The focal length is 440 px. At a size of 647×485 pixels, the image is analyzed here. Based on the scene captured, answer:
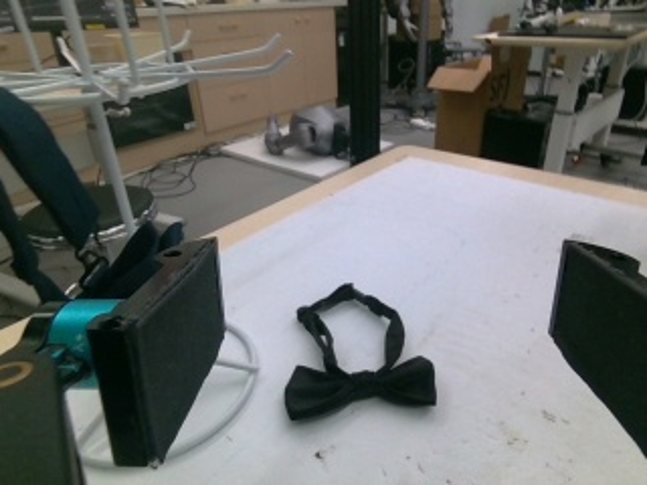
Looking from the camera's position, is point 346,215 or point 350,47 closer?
point 346,215

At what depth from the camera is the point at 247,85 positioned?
116.38 inches

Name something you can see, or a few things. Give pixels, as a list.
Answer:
- bow tie (360, 354)

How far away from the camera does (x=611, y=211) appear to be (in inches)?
20.01

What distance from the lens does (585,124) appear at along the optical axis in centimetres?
197.9

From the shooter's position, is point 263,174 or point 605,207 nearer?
point 605,207

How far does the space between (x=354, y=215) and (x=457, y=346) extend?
0.787 feet

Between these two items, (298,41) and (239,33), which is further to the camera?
(298,41)

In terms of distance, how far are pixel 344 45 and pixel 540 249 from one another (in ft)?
11.236

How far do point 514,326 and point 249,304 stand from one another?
222 millimetres

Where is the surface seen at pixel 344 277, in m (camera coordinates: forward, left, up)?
(0.418, -0.021, -0.034)

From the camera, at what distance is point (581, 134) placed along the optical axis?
1997 millimetres

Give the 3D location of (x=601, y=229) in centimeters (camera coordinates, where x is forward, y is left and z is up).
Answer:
(47.1, -30.9, 1.5)

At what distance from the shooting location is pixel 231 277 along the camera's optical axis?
16.86 inches

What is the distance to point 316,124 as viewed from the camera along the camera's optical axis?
2.425 metres

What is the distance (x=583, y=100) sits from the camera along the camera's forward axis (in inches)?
83.86

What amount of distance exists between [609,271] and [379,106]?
156.4cm

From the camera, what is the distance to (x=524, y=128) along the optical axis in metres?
2.066
